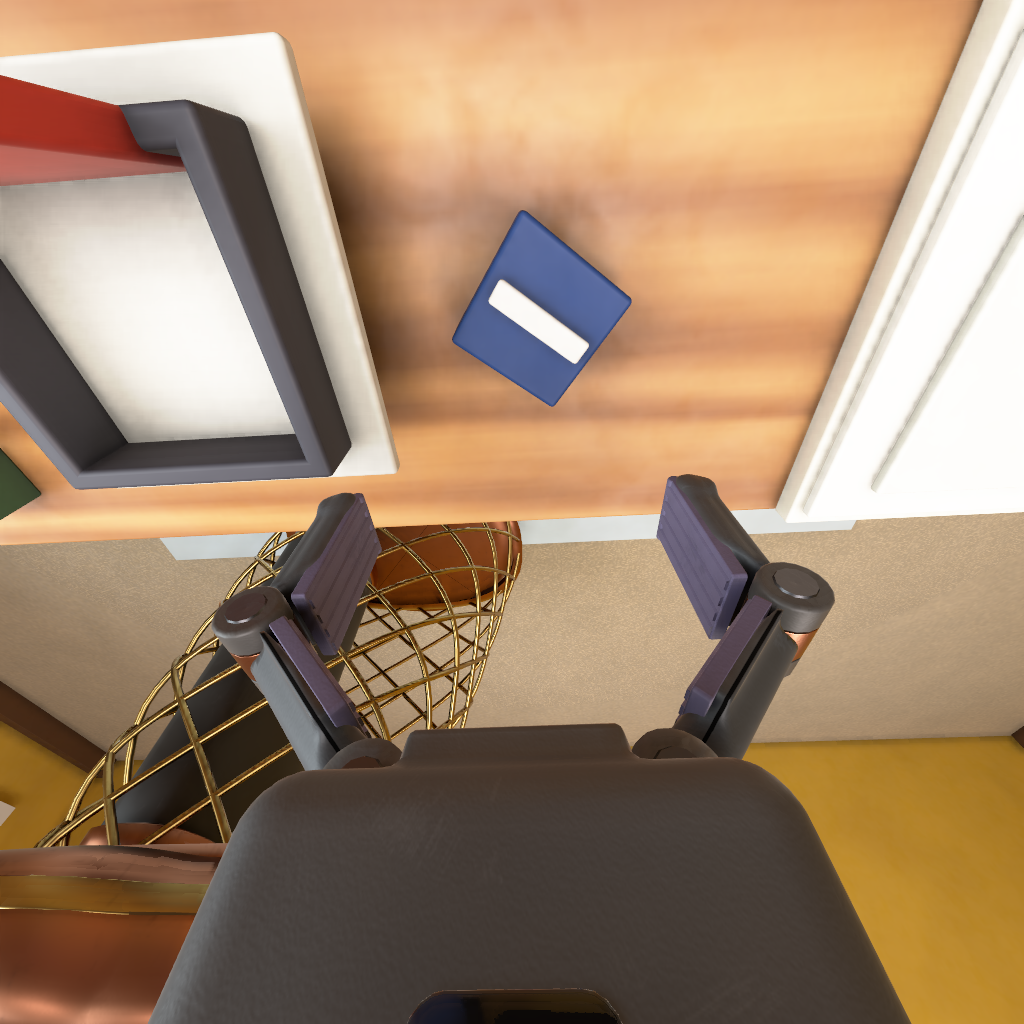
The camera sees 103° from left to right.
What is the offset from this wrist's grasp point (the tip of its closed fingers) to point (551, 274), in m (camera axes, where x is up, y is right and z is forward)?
(0.091, 0.014, 0.019)

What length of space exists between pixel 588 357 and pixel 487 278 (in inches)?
2.03

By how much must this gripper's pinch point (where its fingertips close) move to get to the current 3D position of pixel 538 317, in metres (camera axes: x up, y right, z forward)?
(0.077, 0.009, 0.024)

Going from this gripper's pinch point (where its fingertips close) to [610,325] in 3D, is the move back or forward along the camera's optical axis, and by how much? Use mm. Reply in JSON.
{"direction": "forward", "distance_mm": 30}

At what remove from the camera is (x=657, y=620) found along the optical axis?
5.029 ft

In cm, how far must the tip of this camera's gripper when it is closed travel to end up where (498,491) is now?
11.8

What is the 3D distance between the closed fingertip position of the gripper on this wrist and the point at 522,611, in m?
1.413

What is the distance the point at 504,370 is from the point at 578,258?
5.0 centimetres

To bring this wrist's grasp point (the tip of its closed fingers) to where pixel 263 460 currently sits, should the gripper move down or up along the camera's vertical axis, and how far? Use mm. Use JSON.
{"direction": "up", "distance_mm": 19}

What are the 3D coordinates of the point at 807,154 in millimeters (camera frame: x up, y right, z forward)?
(140, 115, 159)

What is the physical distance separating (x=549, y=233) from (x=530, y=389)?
58 millimetres

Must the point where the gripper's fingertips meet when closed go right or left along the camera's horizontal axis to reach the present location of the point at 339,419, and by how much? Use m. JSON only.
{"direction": "left", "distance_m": 0.068}

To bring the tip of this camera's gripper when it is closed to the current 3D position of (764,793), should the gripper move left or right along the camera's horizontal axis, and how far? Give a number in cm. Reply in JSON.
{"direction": "right", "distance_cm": 2.8}

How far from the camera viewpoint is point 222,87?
107 millimetres

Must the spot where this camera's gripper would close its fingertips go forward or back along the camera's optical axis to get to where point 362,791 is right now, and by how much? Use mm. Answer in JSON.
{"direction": "back", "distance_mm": 86}

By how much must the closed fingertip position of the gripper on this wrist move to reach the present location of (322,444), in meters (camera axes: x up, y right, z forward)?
(0.024, -0.068, 0.007)

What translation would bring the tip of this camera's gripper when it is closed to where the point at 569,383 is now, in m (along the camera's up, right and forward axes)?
(0.058, 0.024, 0.044)

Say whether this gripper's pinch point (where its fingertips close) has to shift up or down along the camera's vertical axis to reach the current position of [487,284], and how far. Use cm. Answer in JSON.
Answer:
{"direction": "up", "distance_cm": 8.8}

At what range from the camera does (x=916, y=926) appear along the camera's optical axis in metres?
1.578

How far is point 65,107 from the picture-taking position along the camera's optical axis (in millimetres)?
80
